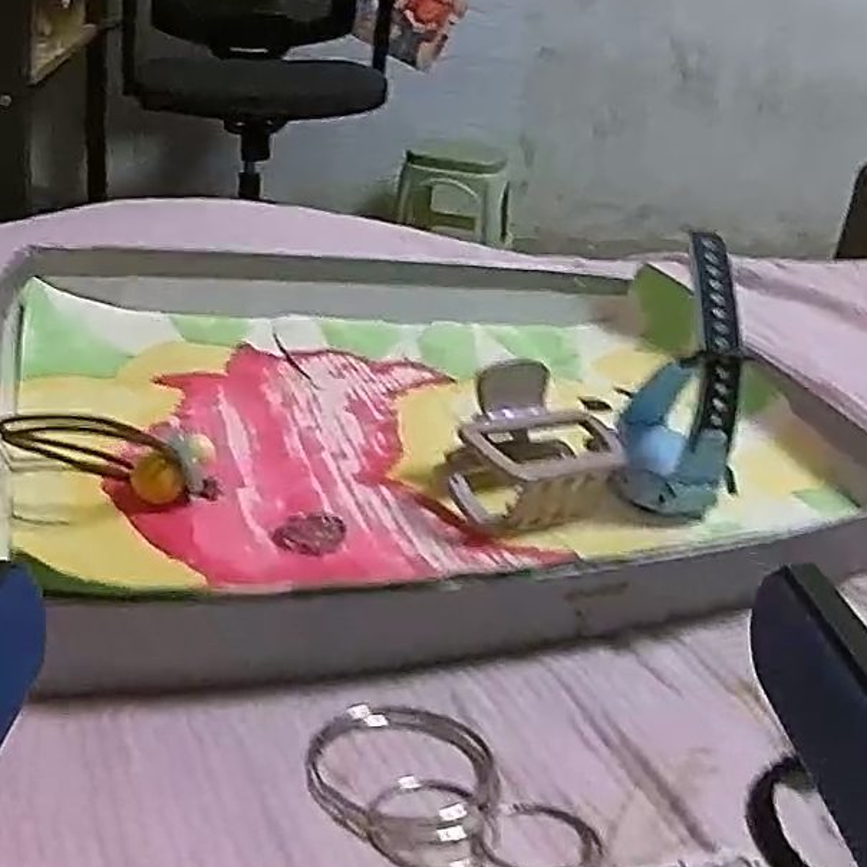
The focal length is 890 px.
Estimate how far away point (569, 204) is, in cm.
243.3
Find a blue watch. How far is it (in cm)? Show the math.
Pixel: (672, 472)
Opposite edges: (661, 514), (711, 233)
Span in pixels = sqrt((711 - 661)^2 + (514 - 233)^2) = 285 px
Real span ≈ 11.0 cm
Distance = focal length * real span / span in pixels = 890 * 11.0 / 285 = 34.4 cm
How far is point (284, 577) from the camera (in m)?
0.255
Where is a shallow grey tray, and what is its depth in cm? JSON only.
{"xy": [170, 640], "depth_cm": 19.8}
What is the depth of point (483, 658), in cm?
24.0
